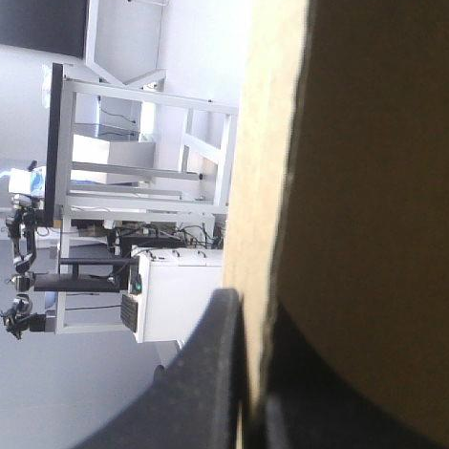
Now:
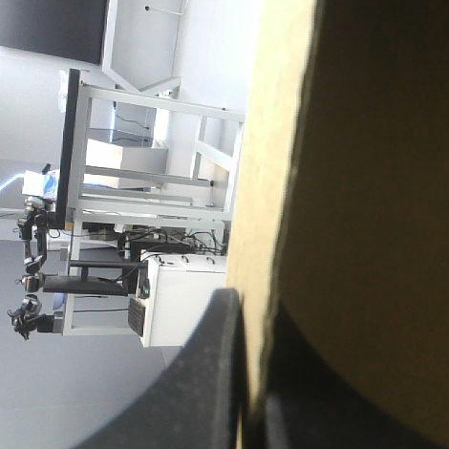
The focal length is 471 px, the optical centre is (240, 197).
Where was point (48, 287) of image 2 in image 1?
[39, 285]
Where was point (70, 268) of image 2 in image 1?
[60, 266]
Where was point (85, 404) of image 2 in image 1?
[80, 401]
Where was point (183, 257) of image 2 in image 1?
[175, 252]
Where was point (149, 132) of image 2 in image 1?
[135, 126]
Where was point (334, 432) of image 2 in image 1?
on the gripper
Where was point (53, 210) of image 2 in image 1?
[40, 208]
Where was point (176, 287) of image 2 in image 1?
[168, 281]
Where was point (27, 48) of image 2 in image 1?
[7, 43]
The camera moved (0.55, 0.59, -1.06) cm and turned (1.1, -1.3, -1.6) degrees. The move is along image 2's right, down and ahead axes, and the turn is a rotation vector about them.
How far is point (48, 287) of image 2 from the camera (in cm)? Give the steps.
Match in image 1: (39, 285)
Lens distortion: small
Corrected for the turn = (39, 285) rotated by (-1.1, 1.3, 1.6) degrees = (48, 288)
Disparity in y = 288 - 287 = 1 px, too small to triangulate
Depth by eye ≈ 248.1 cm
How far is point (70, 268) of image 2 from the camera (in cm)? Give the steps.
Match in image 1: (60, 266)
Lens distortion: small
Corrected for the turn = (60, 266) rotated by (-1.1, 1.3, 1.6) degrees = (70, 270)
Disparity in y = 270 - 268 = 2 px, too small to triangulate
Depth by eye ≈ 261.1 cm
